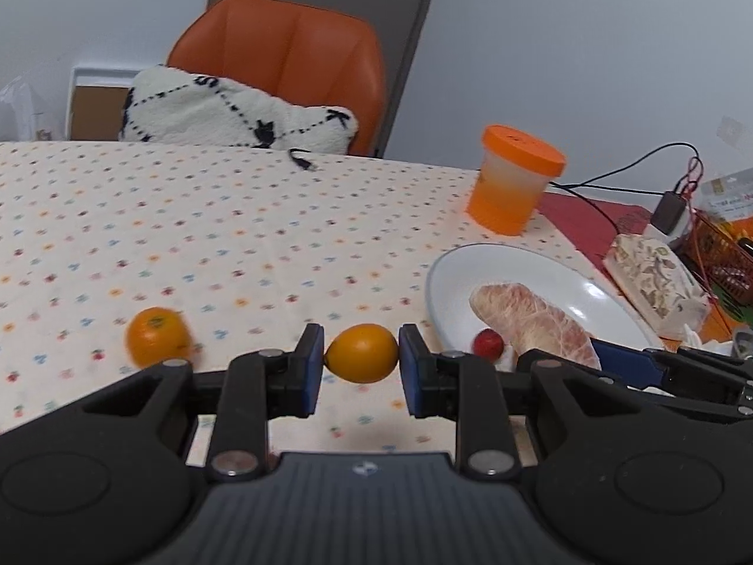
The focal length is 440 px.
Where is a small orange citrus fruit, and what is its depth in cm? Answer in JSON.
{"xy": [362, 354], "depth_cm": 14.5}
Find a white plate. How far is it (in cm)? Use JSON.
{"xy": [463, 269], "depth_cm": 34.9}
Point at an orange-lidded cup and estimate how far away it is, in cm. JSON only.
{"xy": [519, 165], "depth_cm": 44.5}
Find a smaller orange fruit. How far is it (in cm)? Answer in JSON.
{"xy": [156, 335], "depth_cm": 20.7}
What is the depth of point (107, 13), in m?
1.236
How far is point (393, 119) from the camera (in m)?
1.916
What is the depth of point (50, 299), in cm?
23.2
